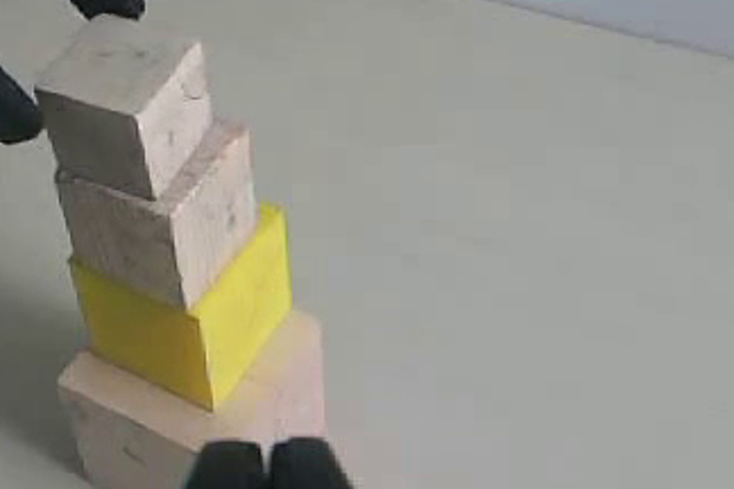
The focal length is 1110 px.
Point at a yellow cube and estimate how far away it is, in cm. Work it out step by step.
Pixel: (198, 352)
Edges: (92, 348), (291, 291)
Span in the image = sqrt((291 - 92)^2 + (348 - 291)^2) = 207 px
Real span: about 8.4 cm
Depth = focal length * real span / span in the image = 1110 * 8.4 / 207 = 45.0 cm
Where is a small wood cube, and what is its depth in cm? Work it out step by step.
Pixel: (123, 98)
Edges: (43, 75), (205, 132)
Span in the image = sqrt((205 - 43)^2 + (132 - 75)^2) = 172 px
Real span: about 5.7 cm
Depth = focal length * real span / span in the image = 1110 * 5.7 / 172 = 36.8 cm
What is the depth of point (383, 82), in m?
0.704
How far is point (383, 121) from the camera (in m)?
0.678
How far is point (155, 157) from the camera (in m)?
0.356
